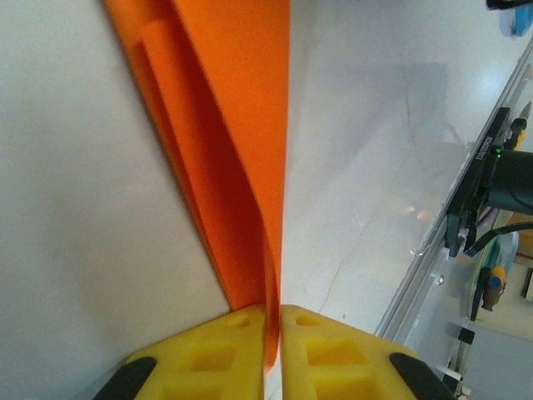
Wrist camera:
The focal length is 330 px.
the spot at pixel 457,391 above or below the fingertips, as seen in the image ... below
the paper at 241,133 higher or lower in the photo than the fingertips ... higher
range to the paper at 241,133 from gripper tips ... 6 cm
